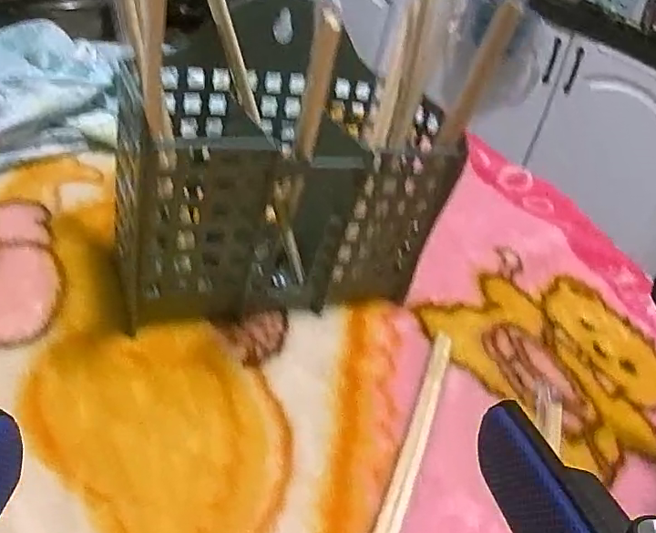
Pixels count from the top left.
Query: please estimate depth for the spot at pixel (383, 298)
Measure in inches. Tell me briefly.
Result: Looks like 14.0 inches.
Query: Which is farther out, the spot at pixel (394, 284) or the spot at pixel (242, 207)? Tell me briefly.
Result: I'd go with the spot at pixel (394, 284).
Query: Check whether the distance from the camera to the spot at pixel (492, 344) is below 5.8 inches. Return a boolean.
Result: false
